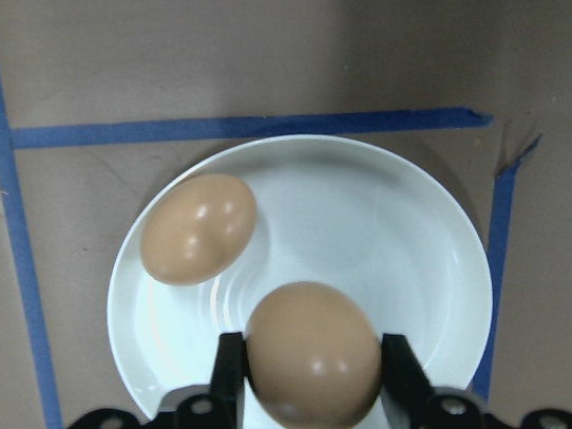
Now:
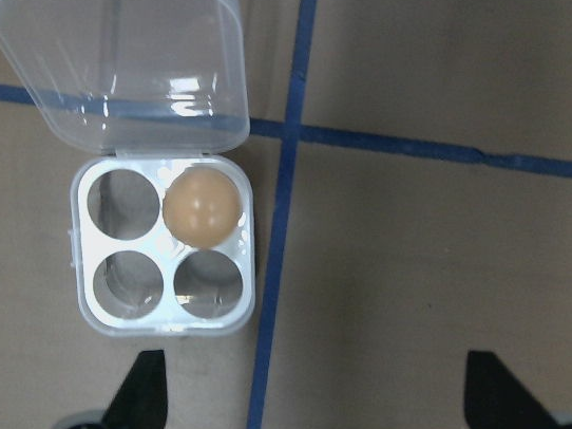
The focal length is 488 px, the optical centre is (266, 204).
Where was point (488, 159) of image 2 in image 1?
out of view
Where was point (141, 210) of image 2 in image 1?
out of view
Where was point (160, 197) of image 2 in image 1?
out of view
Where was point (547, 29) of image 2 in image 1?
out of view
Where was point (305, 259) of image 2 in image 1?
out of view
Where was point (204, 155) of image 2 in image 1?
out of view
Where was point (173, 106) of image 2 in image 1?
out of view
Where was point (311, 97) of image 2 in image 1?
out of view
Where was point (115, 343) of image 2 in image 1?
out of view
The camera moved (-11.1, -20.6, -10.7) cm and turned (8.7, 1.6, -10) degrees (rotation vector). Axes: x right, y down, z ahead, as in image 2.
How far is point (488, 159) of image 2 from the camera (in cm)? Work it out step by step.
In image 1: out of view, so can't triangulate
Estimated depth ≈ 30.0 cm
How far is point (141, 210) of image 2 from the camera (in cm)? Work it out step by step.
In image 1: out of view, so can't triangulate
Estimated depth ≈ 29.9 cm
